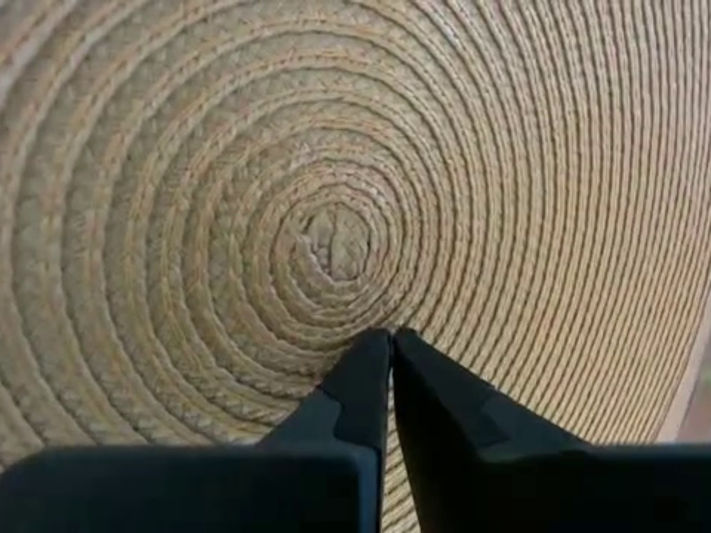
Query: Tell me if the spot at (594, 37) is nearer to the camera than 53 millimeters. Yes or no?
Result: No
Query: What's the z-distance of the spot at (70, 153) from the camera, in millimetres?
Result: 70 millimeters
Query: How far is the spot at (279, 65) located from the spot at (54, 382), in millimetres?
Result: 65 millimeters
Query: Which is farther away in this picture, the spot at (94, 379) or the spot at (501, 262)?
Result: The spot at (501, 262)
